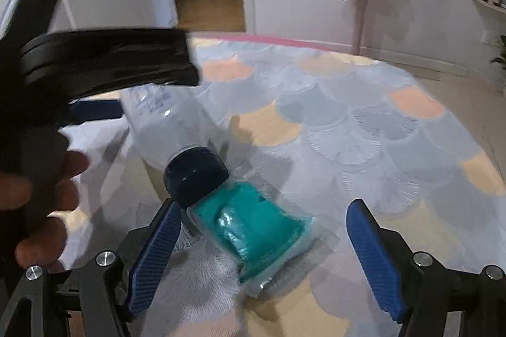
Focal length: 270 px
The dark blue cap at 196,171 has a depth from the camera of 14.7 centimetres.
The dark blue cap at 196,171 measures 3.6 centimetres across.
